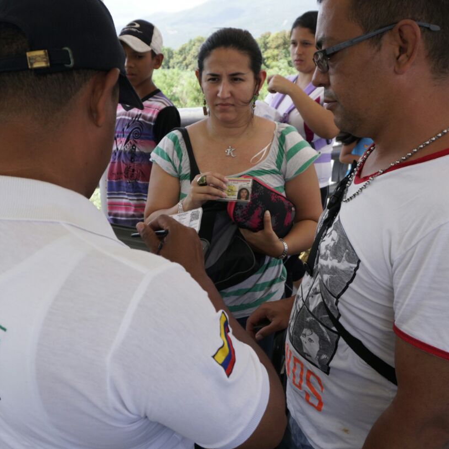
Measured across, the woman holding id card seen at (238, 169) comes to 363 mm.
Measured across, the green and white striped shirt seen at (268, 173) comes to 376 mm.
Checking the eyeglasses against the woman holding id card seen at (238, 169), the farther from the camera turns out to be the woman holding id card.
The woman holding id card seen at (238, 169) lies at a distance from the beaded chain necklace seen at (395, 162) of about 543 mm.
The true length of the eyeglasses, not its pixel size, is 171 mm.
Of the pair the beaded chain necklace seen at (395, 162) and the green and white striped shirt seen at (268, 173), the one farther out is the green and white striped shirt.
